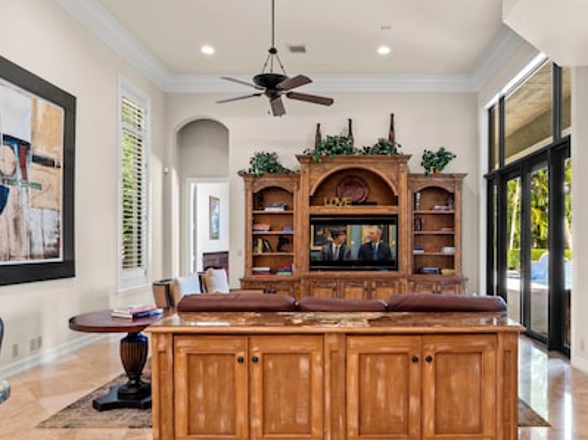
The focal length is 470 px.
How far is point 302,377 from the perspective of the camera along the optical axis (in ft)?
8.38

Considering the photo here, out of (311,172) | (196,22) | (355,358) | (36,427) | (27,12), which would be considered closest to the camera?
(355,358)

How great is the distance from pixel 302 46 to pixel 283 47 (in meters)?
0.26

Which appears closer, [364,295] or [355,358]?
[355,358]

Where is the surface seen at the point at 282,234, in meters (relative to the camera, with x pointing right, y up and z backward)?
(-0.16, -0.24, -7.33)

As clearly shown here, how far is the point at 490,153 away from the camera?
23.0 feet

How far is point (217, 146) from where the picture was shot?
8.17 metres

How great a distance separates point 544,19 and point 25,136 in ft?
14.9

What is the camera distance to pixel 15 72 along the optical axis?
4408 mm

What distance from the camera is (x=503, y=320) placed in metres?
2.62

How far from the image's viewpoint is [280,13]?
5514 mm

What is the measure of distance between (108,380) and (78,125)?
2.79 meters

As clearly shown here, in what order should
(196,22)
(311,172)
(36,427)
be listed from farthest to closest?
(311,172) > (196,22) > (36,427)

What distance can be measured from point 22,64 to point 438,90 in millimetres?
5566

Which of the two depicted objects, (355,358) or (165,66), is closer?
(355,358)

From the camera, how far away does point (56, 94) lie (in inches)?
195

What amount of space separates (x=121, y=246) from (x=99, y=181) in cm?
92

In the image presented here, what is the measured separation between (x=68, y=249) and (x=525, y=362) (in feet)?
16.1

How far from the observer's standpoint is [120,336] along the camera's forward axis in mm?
5938

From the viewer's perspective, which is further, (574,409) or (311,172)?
(311,172)

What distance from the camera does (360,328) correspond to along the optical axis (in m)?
2.50

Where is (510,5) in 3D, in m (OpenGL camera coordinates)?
(1.65, 1.62, -3.53)

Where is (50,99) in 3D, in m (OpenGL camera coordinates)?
(-2.36, 1.17, -4.86)
